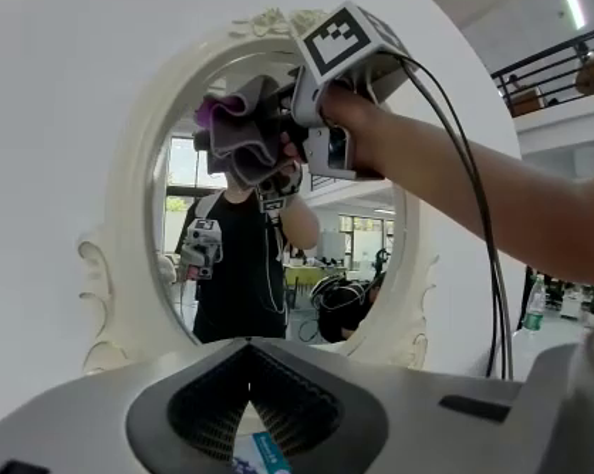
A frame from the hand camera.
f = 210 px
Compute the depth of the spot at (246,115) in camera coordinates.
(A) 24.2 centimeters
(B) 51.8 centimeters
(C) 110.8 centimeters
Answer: (A)
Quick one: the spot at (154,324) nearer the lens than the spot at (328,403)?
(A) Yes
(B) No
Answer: (B)
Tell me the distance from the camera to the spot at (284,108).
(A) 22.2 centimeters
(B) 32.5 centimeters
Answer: (A)
